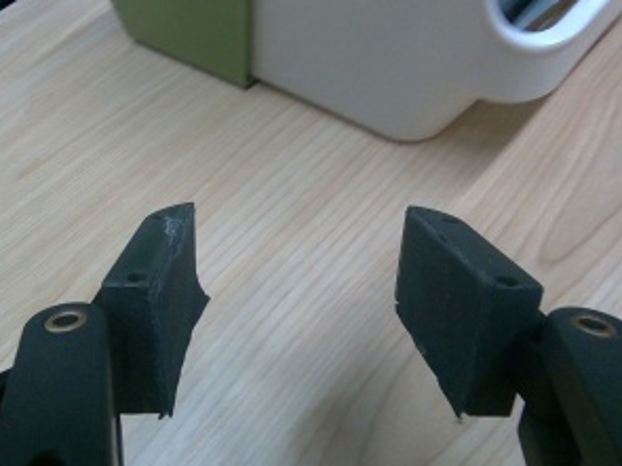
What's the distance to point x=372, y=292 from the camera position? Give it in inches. 6.1
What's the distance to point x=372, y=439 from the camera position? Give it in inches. 5.1
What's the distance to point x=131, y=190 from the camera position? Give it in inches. 8.1
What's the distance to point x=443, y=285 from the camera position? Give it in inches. 3.5
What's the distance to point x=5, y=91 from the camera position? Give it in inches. 11.4
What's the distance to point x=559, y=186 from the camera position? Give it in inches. 6.5
